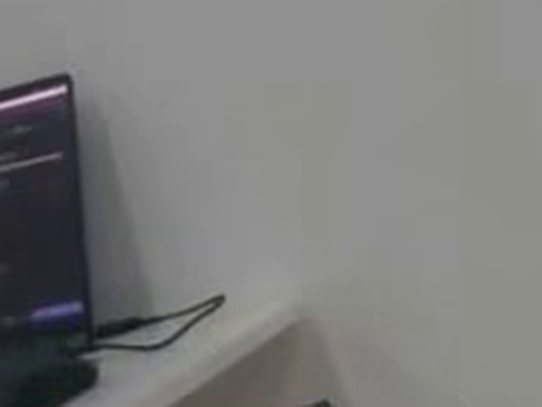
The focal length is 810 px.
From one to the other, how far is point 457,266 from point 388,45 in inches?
8.20

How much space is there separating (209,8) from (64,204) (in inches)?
9.16

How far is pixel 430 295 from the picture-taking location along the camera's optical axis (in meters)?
0.730

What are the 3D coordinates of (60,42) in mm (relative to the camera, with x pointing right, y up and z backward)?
(-202, 159, -877)

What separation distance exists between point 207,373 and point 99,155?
0.329 meters

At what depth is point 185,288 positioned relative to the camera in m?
0.843

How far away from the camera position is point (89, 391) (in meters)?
0.608

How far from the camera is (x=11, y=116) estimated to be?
34.45 inches

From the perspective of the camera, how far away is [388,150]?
28.94 inches

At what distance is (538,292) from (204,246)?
0.330 meters

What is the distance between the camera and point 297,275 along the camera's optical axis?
78.7cm

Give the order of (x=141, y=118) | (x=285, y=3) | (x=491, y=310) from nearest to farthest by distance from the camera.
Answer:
(x=491, y=310), (x=285, y=3), (x=141, y=118)

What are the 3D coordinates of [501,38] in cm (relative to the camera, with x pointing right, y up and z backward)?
(19.8, 14.4, -67.9)

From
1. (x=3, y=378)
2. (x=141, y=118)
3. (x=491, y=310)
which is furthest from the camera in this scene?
(x=141, y=118)

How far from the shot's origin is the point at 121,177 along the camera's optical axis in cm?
86.2

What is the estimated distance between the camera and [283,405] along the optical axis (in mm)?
808

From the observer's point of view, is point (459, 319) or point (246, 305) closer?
point (459, 319)

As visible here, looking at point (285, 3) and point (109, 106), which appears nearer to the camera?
point (285, 3)

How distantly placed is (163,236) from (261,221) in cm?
10.8

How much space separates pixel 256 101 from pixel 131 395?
0.324m

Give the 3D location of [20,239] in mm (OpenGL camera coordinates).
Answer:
(-234, -35, -856)

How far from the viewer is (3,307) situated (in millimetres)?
856

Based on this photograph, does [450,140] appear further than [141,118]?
No
